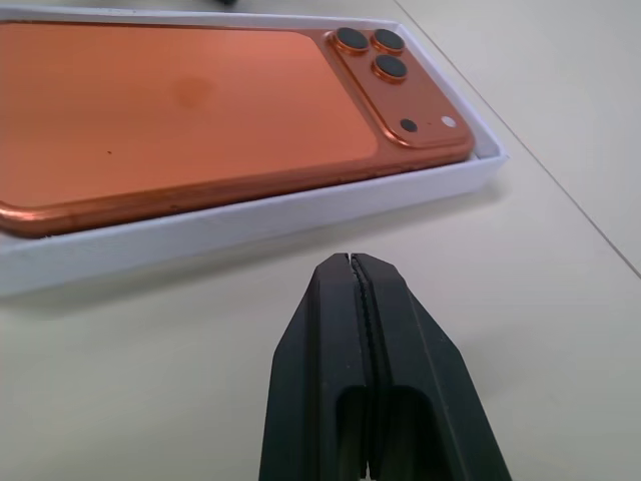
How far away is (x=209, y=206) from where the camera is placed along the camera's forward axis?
0.391 feet

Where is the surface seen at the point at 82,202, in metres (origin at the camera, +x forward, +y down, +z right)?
(0.102, -0.010, -0.061)

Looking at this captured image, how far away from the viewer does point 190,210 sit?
0.12 m

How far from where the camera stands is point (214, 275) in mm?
128

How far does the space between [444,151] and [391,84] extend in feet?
0.13

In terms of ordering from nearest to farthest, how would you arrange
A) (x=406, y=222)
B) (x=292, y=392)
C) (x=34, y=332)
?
(x=292, y=392) → (x=34, y=332) → (x=406, y=222)

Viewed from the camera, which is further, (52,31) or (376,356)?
(52,31)

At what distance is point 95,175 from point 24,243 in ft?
0.08

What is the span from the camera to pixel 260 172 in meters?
0.12

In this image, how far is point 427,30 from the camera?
27.1 cm

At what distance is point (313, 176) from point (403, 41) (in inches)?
4.35

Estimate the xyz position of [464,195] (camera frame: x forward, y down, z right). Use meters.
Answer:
(0.186, -0.021, 0.070)

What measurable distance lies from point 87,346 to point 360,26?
0.629 feet

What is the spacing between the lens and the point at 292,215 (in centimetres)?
13.5

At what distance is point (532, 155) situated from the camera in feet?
0.72

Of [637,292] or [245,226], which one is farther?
[637,292]

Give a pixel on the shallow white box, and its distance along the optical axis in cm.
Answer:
[249,215], 12.3 cm

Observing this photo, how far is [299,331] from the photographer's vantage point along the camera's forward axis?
7.0 cm
